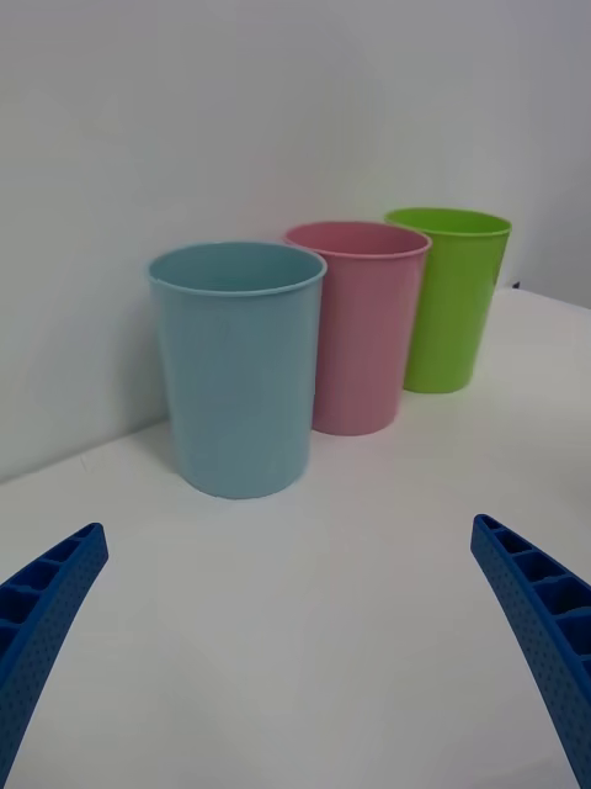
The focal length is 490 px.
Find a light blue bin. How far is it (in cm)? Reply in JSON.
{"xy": [239, 343], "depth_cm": 40.2}
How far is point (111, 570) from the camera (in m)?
0.425
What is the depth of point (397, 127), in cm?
65.1
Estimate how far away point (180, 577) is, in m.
0.418
